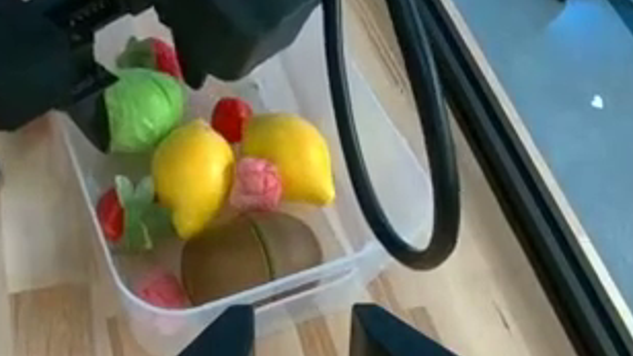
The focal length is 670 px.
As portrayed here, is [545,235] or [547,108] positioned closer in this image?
[545,235]

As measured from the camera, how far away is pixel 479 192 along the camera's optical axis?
39.9cm

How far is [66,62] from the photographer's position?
0.812 feet

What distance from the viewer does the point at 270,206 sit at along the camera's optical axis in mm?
323

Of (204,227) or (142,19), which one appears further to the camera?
(142,19)

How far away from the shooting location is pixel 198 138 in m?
0.324

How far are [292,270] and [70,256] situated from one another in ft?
0.374

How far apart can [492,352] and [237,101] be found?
0.185 metres

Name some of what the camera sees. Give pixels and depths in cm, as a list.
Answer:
- tupperware (348,270): 29.9 cm

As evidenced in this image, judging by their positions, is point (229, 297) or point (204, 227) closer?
point (229, 297)

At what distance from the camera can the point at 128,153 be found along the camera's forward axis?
0.360 metres

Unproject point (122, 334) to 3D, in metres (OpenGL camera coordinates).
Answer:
(-0.092, -0.074, -0.305)

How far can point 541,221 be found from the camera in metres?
0.379

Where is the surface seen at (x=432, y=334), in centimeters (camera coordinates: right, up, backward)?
(5.8, -8.0, -34.3)

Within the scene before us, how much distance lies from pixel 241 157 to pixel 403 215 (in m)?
0.090

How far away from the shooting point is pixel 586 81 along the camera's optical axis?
177.7 cm

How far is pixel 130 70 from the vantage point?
339 millimetres

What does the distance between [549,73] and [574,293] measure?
1.516 metres
